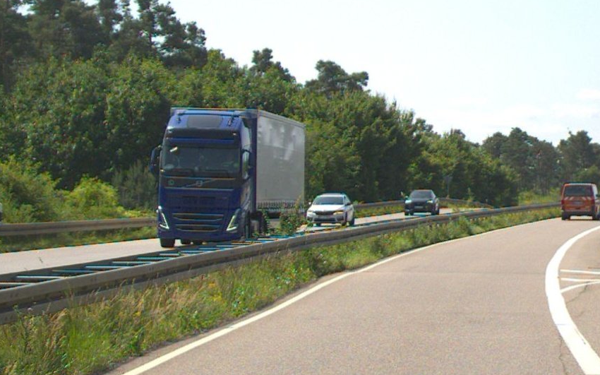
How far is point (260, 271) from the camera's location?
116ft

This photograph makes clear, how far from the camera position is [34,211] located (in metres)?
66.8

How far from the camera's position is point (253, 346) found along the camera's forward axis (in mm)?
24777

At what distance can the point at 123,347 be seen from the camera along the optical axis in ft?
70.1

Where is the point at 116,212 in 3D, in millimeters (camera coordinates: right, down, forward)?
(-5839, 799, 77203)

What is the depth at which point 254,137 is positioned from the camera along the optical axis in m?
69.7

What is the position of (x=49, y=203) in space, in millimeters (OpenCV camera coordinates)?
(-6933, 454, 67276)

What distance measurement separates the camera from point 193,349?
24266mm

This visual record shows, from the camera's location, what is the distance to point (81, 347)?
20.7 metres

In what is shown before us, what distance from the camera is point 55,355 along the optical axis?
19099 millimetres

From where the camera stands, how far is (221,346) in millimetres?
24747

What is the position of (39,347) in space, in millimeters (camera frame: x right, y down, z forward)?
(-2012, 1231, 18815)
